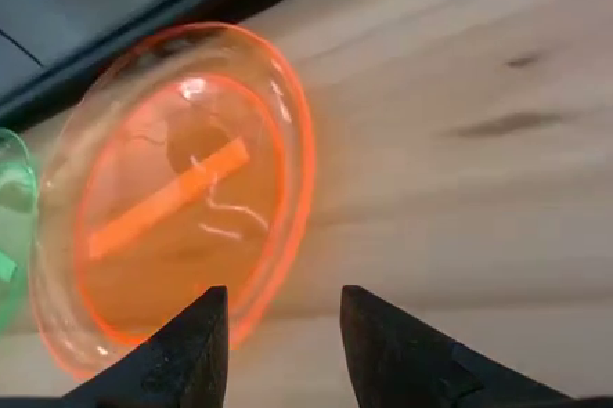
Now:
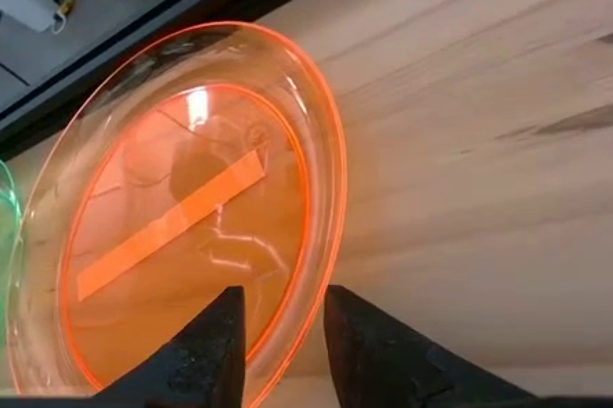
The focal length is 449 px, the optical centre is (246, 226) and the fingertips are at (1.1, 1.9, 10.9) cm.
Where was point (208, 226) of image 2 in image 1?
[203, 198]
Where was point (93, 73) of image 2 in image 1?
[99, 62]
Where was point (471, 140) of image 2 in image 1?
[416, 137]
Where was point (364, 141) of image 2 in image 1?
[332, 132]
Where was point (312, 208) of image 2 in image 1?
[288, 186]
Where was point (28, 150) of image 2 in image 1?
[40, 123]
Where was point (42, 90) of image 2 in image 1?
[52, 73]
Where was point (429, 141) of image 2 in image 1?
[383, 135]
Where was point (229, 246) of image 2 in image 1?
[221, 216]
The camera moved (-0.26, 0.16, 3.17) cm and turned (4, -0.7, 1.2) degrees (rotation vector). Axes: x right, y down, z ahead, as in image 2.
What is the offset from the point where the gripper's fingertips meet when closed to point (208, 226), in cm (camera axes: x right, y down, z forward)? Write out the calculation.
In image 1: (203, 198)
Lens distortion: small
With the camera's turn undone = (203, 198) rotated by (-4, 0.7, -1.2) degrees = (208, 230)
Disparity in y = 230 - 226 = 4 px, too small to triangulate
Depth by eye ≈ 16.0 cm
Right of the camera = (x - centre x) * depth / focal length = (208 - 246) * 16.0 / 449 = -1.4 cm
Down from the camera = (y - centre y) * depth / focal length = (226 - 226) * 16.0 / 449 = 0.0 cm
Offset = (right, down, depth) - fingertips = (-1.4, 0.0, 16.0) - (1.1, 1.9, 10.9) = (-2.5, -1.9, 5.1) cm
Would closing now pinch that exact spot? no
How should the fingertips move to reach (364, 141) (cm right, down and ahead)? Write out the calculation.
In image 1: (332, 132)
Lens distortion: small
With the camera's turn undone = (332, 132) rotated by (-4, 0.7, -1.2) degrees = (335, 162)
Disparity in x = 335 - 364 = -29 px
Pixels from centre = 335 - 246 = 89 px
Depth = (focal length * move right - pixels from centre * move ahead) / disparity = (449 * (-0.26) - 89 * 3.17) / (-29) = (-116.74 - 282.13) / (-29) = -398.87 / (-29) = 13.8 cm
Right of the camera = (x - centre x) * depth / focal length = (364 - 246) * 13.8 / 449 = 3.6 cm
Down from the camera = (y - centre y) * depth / focal length = (141 - 226) * 13.8 / 449 = -2.6 cm
Offset = (right, down, depth) - fingertips = (3.6, -2.6, 13.8) - (1.1, 1.9, 10.9) = (2.5, -4.5, 2.9) cm
Would closing now pinch that exact spot? no
